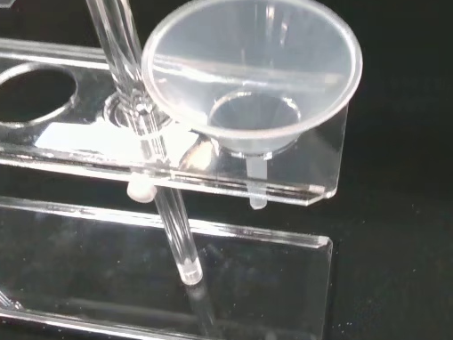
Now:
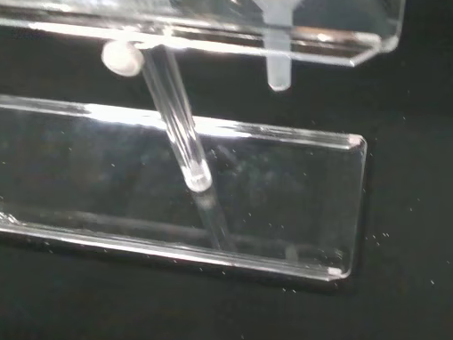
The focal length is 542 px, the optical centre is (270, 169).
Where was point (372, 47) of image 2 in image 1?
[319, 194]
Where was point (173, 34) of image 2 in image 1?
[181, 181]
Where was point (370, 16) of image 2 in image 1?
[318, 173]
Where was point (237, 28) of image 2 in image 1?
[227, 179]
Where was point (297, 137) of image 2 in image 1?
[275, 237]
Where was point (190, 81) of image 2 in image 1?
hidden
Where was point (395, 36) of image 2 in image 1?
[334, 187]
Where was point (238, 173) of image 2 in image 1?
[225, 268]
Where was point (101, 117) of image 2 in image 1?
[108, 219]
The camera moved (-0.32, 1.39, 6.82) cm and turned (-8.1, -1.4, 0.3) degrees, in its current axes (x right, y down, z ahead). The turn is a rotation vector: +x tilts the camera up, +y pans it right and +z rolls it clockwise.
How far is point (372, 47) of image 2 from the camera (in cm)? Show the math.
In image 1: (319, 194)
Lens distortion: small
Without the rotation = (319, 194) rotated by (8.1, 1.4, -0.3) degrees = (333, 117)
Shift in y = 117 - 47 = 70 px
Pixels from centre = 117 - 169 = -52 px
Depth = (focal length * move down - pixels from centre * move ahead) / shift = (542 * 1.39 - (-52) * 6.82) / 70 = (753.38 - (-354.64)) / 70 = 1108.02 / 70 = 15.8 cm
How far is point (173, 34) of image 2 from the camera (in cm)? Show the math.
In image 1: (181, 181)
Lens distortion: small
Without the rotation = (181, 181) rotated by (8.1, 1.4, -0.3) degrees = (194, 105)
Shift in y = 105 - 34 = 71 px
Pixels from centre = 105 - 169 = -64 px
Depth = (focal length * move down - pixels from centre * move ahead) / shift = (542 * 1.39 - (-64) * 6.82) / 71 = (753.38 - (-436.48)) / 71 = 1189.86 / 71 = 16.8 cm
